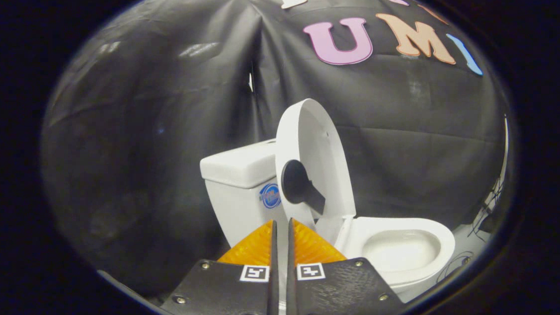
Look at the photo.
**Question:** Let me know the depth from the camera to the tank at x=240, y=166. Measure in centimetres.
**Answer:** 18.5 centimetres

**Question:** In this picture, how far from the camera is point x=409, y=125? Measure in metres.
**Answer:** 0.495 metres

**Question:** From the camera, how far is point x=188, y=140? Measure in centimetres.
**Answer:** 43.8 centimetres

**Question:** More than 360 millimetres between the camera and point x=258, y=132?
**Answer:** Yes

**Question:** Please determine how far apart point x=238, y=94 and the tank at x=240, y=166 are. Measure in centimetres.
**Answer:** 48.4 centimetres

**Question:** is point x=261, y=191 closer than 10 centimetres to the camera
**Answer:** No

